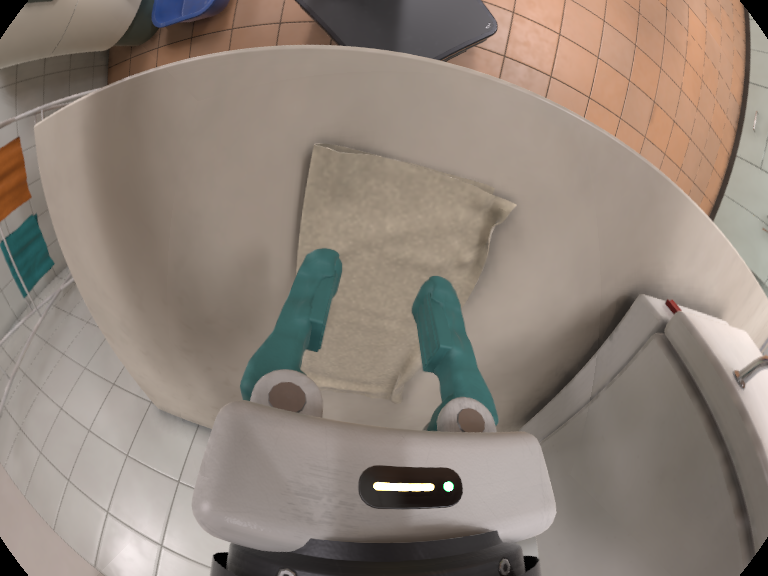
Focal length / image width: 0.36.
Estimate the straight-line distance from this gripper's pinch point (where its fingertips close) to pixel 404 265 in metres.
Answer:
0.078

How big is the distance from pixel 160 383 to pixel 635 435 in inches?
25.91

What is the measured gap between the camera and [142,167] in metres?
0.146

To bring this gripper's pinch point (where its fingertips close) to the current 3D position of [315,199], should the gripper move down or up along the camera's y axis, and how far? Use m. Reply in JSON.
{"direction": "up", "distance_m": 0.054}

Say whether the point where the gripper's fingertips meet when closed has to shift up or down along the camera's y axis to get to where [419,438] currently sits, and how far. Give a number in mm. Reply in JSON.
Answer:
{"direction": "down", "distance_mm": 30}

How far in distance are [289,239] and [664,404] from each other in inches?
13.51

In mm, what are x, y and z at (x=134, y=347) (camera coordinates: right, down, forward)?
(-383, 91, 294)

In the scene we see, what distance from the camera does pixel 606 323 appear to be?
0.236 meters

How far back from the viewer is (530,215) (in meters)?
0.171

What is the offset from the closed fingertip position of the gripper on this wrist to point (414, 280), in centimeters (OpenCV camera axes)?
(2.5, -0.4, 8.3)

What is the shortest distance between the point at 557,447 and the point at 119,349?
67.4 centimetres

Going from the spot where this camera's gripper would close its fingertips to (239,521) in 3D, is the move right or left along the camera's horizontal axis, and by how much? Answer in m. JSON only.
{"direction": "left", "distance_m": 0.019}

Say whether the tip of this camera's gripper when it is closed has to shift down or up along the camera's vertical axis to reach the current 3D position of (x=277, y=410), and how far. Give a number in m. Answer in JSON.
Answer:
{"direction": "down", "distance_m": 0.024}

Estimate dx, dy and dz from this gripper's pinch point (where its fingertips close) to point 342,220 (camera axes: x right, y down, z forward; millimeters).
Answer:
(-25, -43, 53)

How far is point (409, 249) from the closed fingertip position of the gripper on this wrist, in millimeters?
74

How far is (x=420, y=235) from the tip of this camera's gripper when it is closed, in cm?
7.4

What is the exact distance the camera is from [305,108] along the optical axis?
0.441 feet

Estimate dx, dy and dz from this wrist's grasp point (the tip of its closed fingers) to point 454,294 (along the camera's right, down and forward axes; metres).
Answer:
(0.032, 0.004, -0.008)

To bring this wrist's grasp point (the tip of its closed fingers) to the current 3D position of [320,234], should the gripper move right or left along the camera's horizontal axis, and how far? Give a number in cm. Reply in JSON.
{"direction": "left", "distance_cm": 4.0}

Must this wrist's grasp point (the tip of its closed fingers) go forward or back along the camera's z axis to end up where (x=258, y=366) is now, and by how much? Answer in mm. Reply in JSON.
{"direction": "back", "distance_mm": 57}
